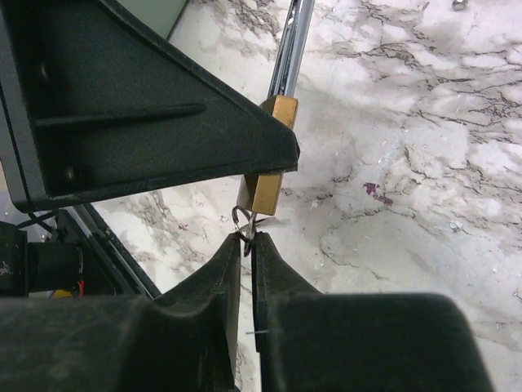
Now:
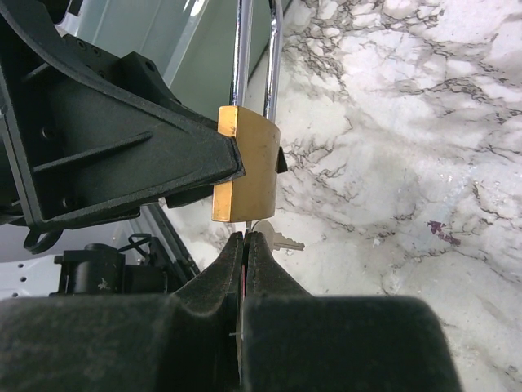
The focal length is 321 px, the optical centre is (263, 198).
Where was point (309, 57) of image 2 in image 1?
[241, 10]
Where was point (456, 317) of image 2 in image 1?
[388, 270]
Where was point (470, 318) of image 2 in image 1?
[400, 270]
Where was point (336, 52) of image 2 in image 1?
[271, 7]
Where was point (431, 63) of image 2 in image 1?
[368, 26]
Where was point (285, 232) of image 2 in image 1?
[218, 198]
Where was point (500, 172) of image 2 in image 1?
[428, 136]
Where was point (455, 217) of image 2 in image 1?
[388, 178]
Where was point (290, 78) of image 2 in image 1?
[221, 32]
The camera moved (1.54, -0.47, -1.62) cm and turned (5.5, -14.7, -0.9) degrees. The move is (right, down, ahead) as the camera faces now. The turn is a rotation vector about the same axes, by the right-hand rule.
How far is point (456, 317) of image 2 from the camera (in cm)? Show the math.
Match in image 1: (388, 270)
Lens distortion: small
With the camera's turn undone = (388, 270) rotated by (-5.5, 14.7, 0.9) degrees = (500, 320)
Parallax in x = 500 - 456 = 44 px
Pixels from centre = 500 - 263 = 237 px
Depth = (focal length × move right - pixels from centre × move ahead) / parallax = (321 × 1.54 - 237 × (-1.62)) / 44 = (494.34 - (-383.94)) / 44 = 878.28 / 44 = 20.0 cm
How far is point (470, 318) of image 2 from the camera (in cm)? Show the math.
Match in image 1: (400, 270)
Lens distortion: small
With the camera's turn undone = (400, 270) rotated by (-5.5, 14.7, 0.9) degrees = (517, 322)
Parallax in x = 517 - 470 = 47 px
Pixels from centre = 517 - 263 = 254 px
Depth = (focal length × move right - pixels from centre × move ahead) / parallax = (321 × 1.54 - 254 × (-1.62)) / 47 = (494.34 - (-411.48)) / 47 = 905.82 / 47 = 19.3 cm
